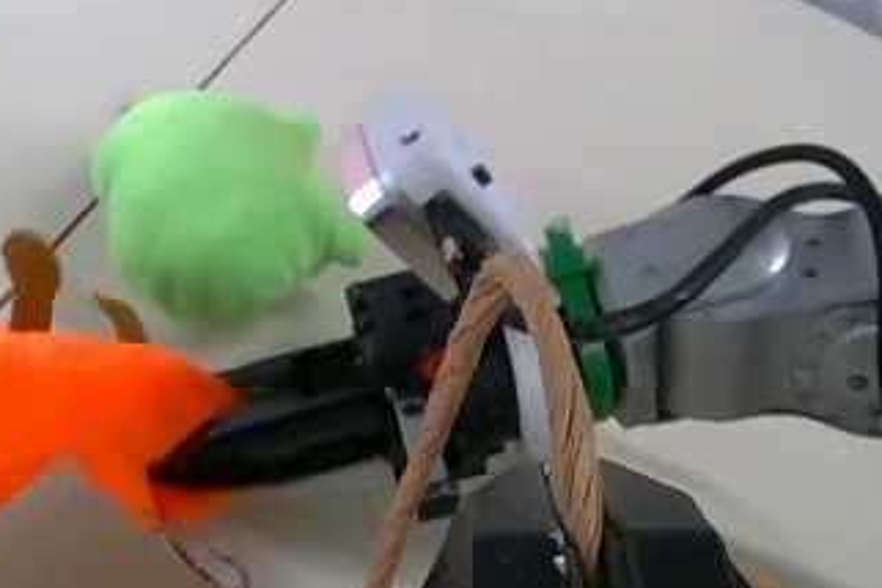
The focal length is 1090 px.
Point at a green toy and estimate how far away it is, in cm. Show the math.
Position in the image: (226, 218)
Opposite edges: (168, 94), (268, 305)
Apparent span = √((268 - 168)² + (305 - 94)²) = 233 px
Physical span ≈ 7.9 cm
Distance = focal length × physical span / apparent span = 1090 × 7.9 / 233 = 37.0 cm
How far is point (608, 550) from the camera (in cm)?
7.6
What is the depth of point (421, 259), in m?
0.280
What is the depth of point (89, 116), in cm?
41.1
